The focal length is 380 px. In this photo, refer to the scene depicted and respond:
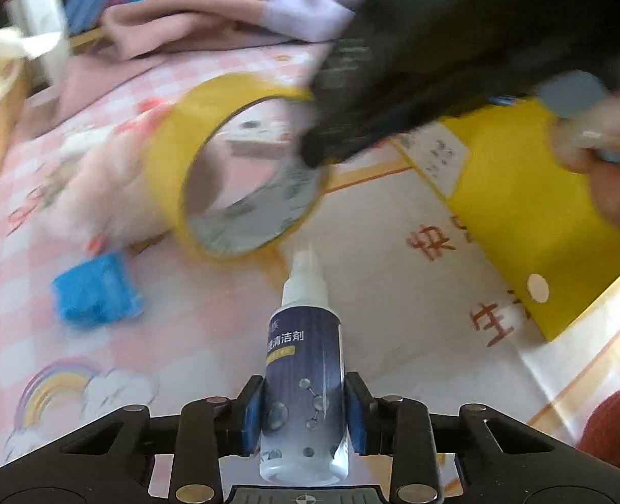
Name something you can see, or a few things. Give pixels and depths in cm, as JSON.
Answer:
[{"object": "small dark-blue spray bottle", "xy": [303, 373], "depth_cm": 11.9}]

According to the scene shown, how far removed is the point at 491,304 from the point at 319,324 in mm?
131

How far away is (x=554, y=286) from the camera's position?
0.180 meters

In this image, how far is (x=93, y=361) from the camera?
0.175m

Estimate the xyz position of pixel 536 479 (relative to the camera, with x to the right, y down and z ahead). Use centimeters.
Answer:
(4.4, 4.2, 5.3)

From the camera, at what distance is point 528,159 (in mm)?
178

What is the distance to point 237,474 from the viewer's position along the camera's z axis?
0.145m

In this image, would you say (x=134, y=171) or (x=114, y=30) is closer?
(x=134, y=171)

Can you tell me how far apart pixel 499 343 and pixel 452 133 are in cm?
13.6

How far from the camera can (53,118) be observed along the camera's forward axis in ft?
1.081

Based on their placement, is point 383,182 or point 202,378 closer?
point 202,378

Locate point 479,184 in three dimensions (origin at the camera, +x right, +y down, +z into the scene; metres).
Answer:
(0.107, -0.045, 0.221)

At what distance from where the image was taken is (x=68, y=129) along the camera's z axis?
32.3 cm

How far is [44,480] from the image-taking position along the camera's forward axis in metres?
0.050

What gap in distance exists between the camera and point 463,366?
0.601 feet

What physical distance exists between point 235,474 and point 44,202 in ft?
0.712

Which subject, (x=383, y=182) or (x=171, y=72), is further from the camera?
(x=171, y=72)

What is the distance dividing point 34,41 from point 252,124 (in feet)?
0.812
